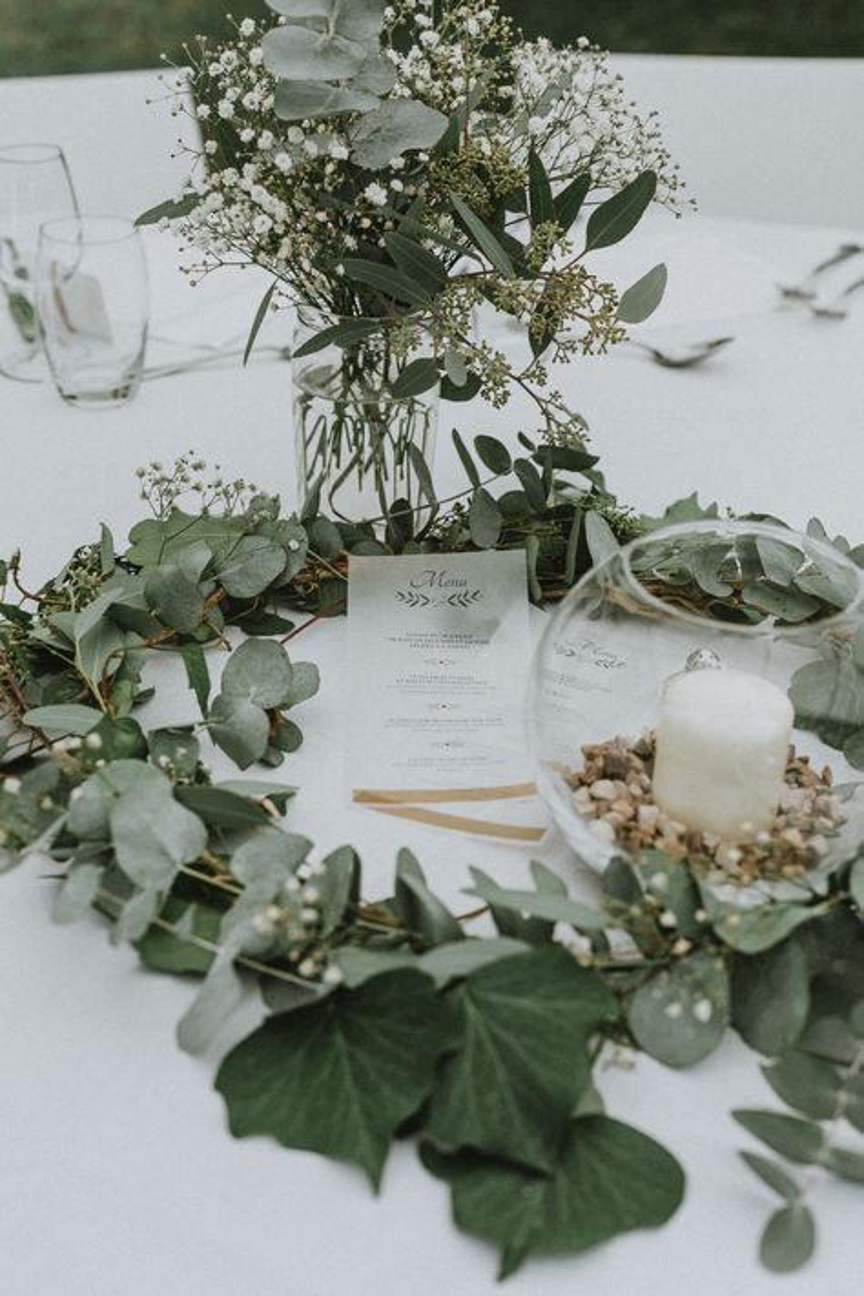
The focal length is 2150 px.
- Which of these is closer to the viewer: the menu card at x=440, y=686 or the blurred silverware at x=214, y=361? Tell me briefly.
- Looks like the menu card.
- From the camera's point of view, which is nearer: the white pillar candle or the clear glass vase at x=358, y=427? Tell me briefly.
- The white pillar candle.
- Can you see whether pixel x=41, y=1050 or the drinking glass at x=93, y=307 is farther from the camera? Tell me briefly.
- The drinking glass at x=93, y=307.
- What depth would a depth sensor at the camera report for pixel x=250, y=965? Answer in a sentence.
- The depth is 1.02m.
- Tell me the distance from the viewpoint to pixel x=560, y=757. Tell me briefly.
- 1.12m from the camera.
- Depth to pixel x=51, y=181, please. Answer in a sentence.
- It's 1.64m away.
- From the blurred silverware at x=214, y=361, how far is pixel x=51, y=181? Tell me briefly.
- 0.18m
